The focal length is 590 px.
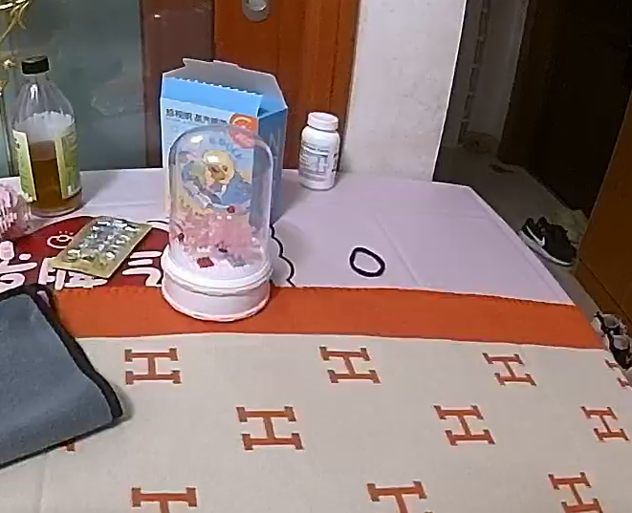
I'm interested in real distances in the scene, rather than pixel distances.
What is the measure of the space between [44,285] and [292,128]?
1.431 ft

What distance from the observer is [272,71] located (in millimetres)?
805

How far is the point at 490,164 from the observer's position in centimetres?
330.2

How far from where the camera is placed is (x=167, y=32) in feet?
2.521

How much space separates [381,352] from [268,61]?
45.6cm

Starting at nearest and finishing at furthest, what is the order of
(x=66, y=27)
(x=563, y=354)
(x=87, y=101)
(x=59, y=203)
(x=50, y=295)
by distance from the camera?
1. (x=50, y=295)
2. (x=563, y=354)
3. (x=59, y=203)
4. (x=66, y=27)
5. (x=87, y=101)

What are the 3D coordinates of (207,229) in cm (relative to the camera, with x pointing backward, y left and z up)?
(-51.2, 9.4, 2.4)

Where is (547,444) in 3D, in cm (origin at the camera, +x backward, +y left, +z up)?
(-48.8, -21.8, -15.0)

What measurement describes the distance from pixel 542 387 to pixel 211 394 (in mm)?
331

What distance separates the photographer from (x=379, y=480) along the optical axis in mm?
417

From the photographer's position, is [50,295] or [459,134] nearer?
[50,295]

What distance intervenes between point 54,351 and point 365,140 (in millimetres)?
578

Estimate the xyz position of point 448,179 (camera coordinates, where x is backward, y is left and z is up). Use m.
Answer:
(-2.966, -0.691, 0.421)

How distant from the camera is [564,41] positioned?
9.148 ft

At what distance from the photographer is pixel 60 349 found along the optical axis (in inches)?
17.77

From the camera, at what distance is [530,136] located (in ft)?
10.640

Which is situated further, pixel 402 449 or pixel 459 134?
pixel 459 134

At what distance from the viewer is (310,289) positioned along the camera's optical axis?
1.982 ft

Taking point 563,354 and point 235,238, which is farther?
point 563,354

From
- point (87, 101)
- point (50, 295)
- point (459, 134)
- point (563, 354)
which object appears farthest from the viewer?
point (459, 134)

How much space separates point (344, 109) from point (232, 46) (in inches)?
6.99

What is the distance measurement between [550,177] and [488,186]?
434 mm

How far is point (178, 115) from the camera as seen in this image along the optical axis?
62.6 centimetres
